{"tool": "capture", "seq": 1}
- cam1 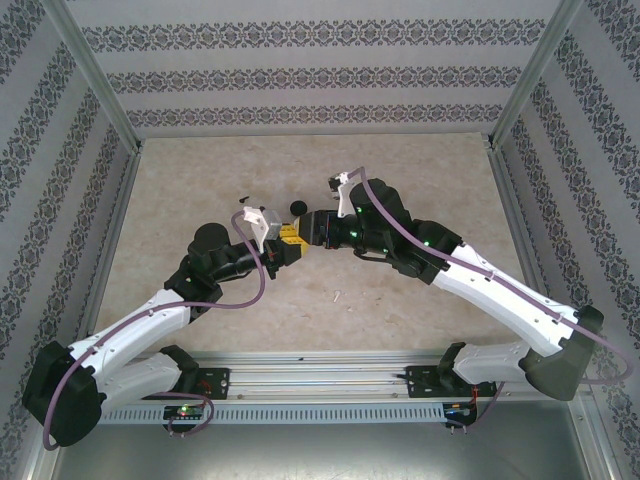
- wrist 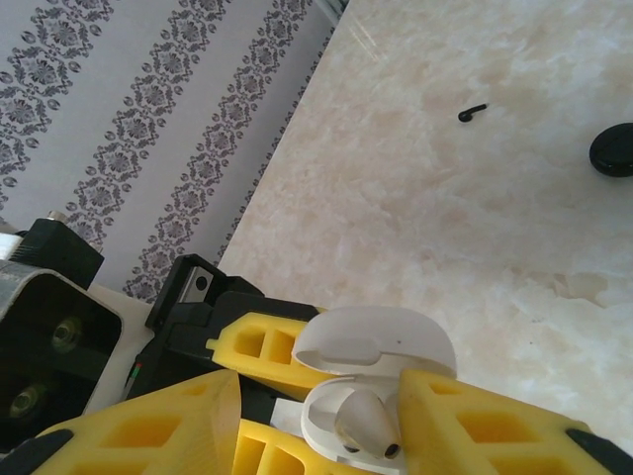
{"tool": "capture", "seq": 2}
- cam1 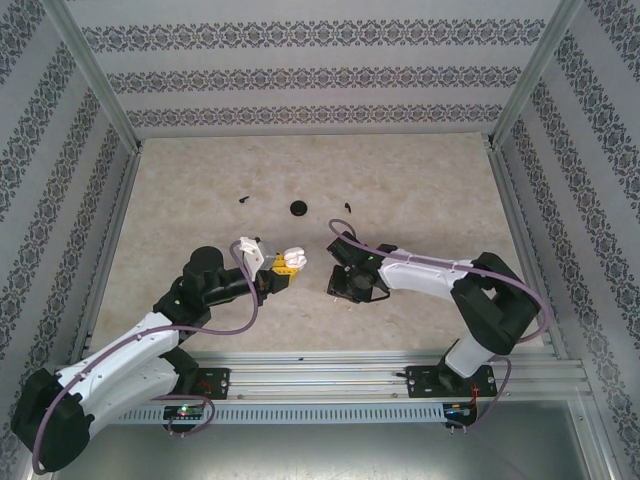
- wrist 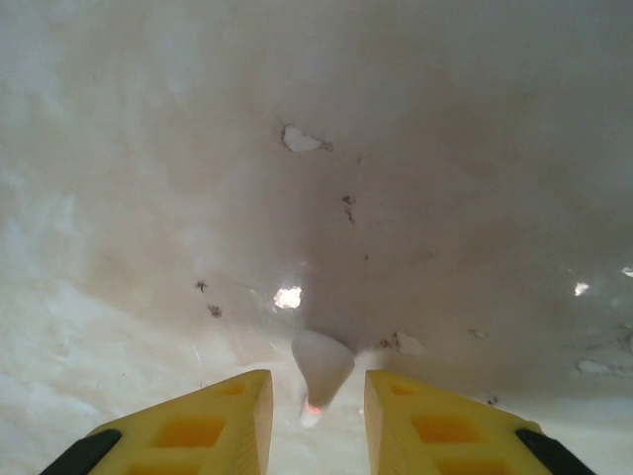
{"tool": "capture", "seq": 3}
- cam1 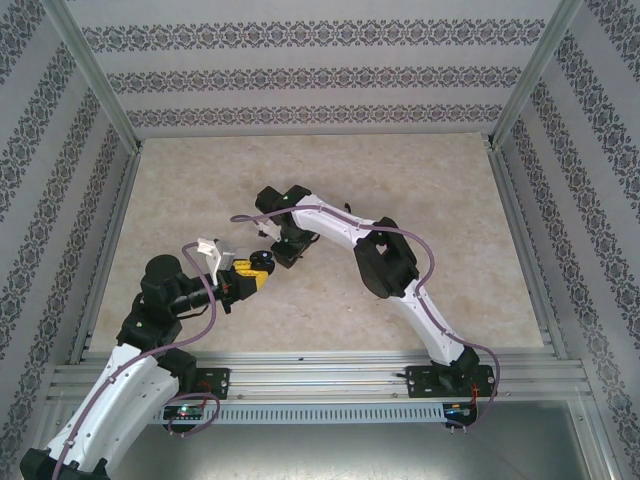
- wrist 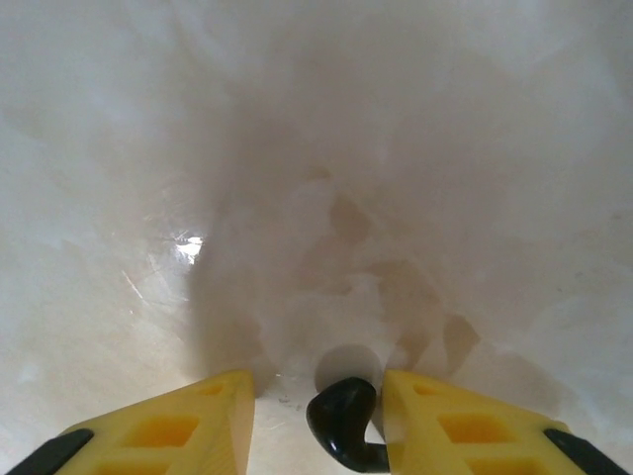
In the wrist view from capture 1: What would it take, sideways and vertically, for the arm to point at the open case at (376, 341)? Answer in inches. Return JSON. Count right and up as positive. {"right_in": 0.5, "up_in": 0.4}
